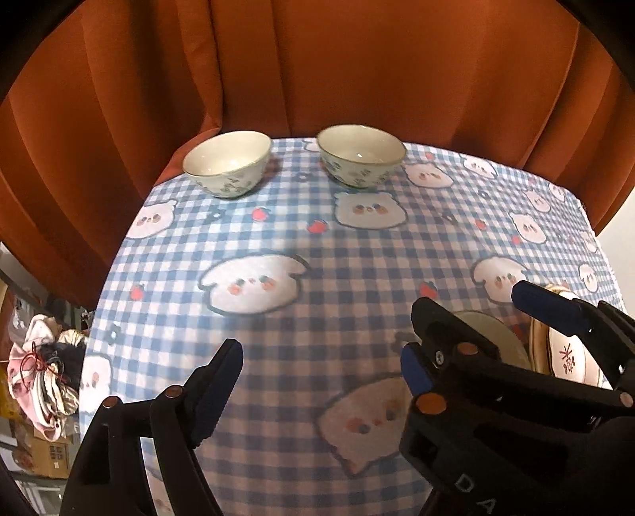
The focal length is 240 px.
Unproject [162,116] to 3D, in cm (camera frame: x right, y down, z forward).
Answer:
(-32.1, -32.9, 33.9)

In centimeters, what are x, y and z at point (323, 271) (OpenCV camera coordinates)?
(0.4, -0.7, 26.6)

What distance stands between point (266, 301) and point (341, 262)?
9.3 cm

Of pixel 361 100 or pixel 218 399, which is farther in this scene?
pixel 361 100

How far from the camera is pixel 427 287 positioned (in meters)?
0.26

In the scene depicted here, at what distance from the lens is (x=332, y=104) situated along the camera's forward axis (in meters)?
0.36

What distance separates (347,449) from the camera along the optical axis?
17.3 cm

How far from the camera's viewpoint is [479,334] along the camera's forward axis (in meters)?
0.08

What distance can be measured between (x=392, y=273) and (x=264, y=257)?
146mm

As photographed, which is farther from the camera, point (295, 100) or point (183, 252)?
point (295, 100)

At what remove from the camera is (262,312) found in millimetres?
238

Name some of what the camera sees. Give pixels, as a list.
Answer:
- grey plate (495, 335)
- drawing (571, 353)
- orange curtain (318, 60)

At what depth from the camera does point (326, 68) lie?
294 mm

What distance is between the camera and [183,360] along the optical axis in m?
0.21

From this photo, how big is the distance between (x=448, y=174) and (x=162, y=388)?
1.797 feet

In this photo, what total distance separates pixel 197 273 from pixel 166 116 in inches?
15.07

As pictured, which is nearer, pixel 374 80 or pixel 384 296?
pixel 384 296

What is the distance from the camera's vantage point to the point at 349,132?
32.8cm
